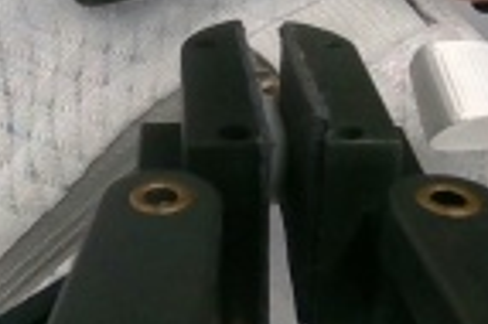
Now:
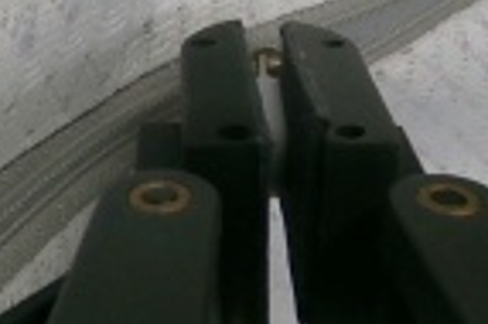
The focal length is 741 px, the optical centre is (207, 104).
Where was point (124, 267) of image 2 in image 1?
on the gripper
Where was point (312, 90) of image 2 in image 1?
on the gripper
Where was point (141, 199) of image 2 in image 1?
on the gripper
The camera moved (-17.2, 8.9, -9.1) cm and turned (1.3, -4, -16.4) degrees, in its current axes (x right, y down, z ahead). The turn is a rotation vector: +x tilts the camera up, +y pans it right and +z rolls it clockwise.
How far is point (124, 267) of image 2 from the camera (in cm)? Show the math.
Match in image 1: it moves with the camera, so can't triangulate
Estimated depth ~ 6.8 cm
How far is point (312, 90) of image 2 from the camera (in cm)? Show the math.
Match in image 1: it moves with the camera, so can't triangulate
Estimated depth ~ 9.2 cm
